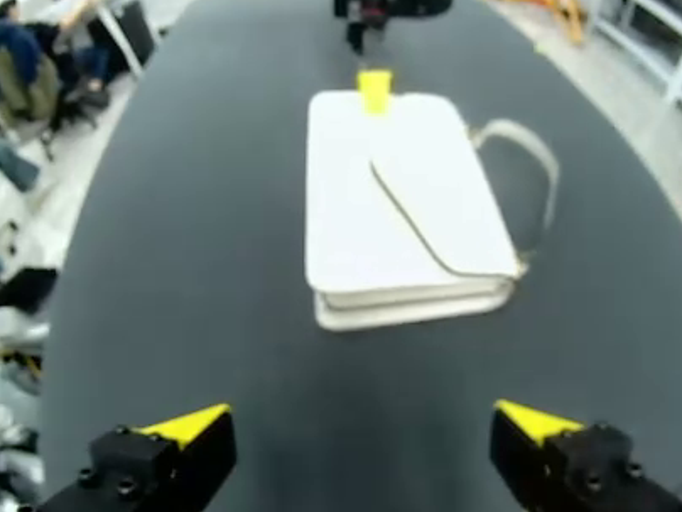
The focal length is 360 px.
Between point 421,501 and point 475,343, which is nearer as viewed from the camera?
point 421,501

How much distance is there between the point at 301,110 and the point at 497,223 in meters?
0.266

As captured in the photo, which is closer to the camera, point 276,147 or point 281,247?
point 281,247

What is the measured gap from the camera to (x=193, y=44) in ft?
1.812

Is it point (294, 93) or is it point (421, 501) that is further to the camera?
point (294, 93)

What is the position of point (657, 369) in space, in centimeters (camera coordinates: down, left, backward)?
(9.2, -26.7, -20.5)

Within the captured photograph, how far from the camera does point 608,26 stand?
2119 mm

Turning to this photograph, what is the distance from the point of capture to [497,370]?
226mm

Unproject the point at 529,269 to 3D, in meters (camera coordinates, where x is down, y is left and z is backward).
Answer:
(0.009, -0.153, -0.265)

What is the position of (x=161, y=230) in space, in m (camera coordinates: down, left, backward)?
(-0.026, 0.172, -0.314)

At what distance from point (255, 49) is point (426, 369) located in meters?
0.523

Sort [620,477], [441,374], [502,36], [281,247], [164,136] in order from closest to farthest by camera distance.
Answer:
[620,477], [441,374], [281,247], [164,136], [502,36]

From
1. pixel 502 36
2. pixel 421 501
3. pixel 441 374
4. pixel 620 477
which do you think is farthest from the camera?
pixel 502 36

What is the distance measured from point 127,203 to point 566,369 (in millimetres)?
440

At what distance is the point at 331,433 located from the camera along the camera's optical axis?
213mm

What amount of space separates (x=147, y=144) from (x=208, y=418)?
40.5 centimetres

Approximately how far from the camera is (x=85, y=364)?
24.7cm

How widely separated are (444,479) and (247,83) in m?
0.489

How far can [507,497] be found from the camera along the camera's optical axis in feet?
0.584

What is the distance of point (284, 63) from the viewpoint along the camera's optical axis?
1.506ft

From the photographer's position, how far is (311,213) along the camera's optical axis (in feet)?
0.756

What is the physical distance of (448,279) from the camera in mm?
205

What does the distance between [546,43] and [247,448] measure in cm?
296.7
